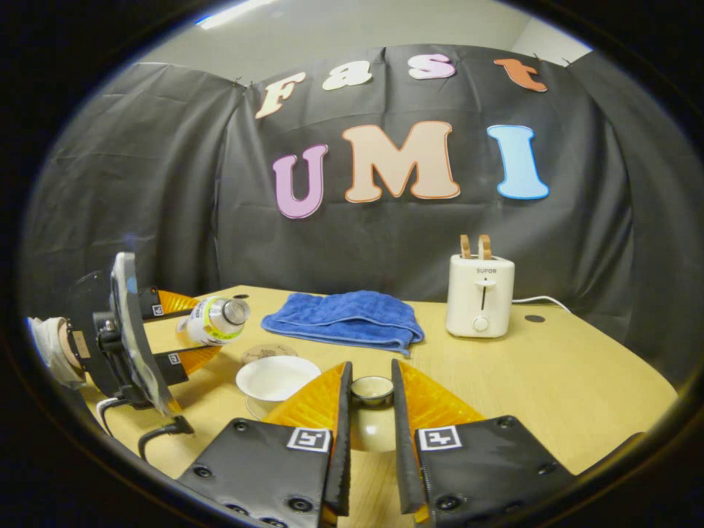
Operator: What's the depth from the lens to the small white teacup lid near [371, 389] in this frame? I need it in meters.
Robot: 0.111 m.
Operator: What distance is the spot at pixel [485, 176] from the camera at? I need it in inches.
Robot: 22.8 in.
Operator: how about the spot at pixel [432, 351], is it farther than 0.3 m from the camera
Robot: Yep.
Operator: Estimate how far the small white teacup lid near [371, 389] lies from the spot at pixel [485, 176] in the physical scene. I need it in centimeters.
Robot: 71.2 cm.
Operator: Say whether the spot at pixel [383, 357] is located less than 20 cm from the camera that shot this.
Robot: Nope.
